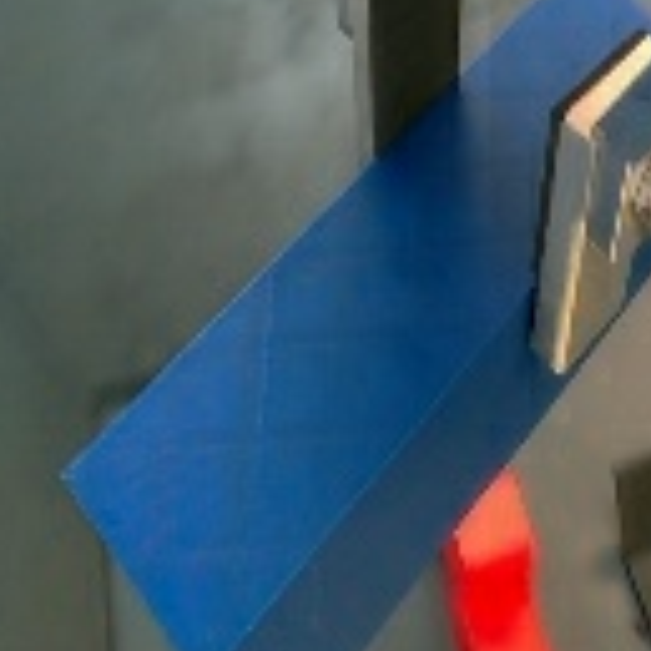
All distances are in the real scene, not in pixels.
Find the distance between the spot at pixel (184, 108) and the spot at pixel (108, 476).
38.8 cm

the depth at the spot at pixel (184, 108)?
50.0 cm

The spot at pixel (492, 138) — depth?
16.1 cm

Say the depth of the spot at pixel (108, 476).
13.4 cm

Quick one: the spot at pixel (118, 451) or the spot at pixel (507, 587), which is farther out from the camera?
The spot at pixel (507, 587)

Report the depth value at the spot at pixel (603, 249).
12.5 cm

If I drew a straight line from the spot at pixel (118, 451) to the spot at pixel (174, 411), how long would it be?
1.0 cm

